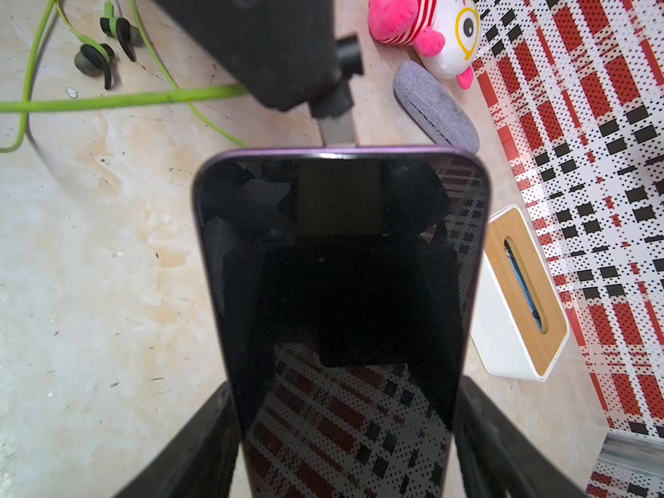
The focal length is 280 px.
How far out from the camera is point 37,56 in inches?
7.83

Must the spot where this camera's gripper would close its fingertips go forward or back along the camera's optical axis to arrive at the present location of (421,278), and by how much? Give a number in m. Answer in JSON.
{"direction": "back", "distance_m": 0.019}

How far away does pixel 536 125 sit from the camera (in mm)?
519

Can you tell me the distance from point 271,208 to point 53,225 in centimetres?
19.7

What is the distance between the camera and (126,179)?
0.21m

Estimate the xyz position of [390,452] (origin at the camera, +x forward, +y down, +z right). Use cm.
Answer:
(9.0, 6.2, 1.9)

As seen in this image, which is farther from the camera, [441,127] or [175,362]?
[441,127]

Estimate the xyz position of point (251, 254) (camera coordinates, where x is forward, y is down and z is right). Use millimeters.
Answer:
(76, 1, -21)

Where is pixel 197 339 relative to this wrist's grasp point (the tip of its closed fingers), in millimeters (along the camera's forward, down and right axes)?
(114, 13, -103)

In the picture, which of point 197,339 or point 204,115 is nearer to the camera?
point 197,339

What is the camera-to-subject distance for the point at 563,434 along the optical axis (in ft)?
1.35

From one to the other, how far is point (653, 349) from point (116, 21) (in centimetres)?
79.8

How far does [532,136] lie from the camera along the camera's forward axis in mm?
528

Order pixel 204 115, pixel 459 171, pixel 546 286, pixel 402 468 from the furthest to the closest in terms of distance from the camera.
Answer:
pixel 546 286 > pixel 204 115 > pixel 402 468 > pixel 459 171

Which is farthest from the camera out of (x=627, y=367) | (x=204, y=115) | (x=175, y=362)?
(x=627, y=367)

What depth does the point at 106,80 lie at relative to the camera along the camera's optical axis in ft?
0.70

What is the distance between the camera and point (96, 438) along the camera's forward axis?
173mm

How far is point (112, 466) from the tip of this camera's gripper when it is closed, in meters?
0.17

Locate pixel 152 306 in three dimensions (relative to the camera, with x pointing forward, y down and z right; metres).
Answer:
(0.201, 0.037, -0.125)

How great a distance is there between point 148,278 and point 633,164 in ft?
2.18

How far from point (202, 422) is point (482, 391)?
0.264 feet

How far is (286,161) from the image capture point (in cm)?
6.9

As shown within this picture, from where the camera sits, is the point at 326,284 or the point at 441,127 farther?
the point at 441,127

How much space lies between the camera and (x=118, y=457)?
0.578 feet

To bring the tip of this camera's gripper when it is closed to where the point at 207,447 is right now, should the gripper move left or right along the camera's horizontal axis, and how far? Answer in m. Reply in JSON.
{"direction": "left", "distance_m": 0.037}

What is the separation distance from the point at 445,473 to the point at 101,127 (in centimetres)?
28.1

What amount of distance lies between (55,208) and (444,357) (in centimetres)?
24.3
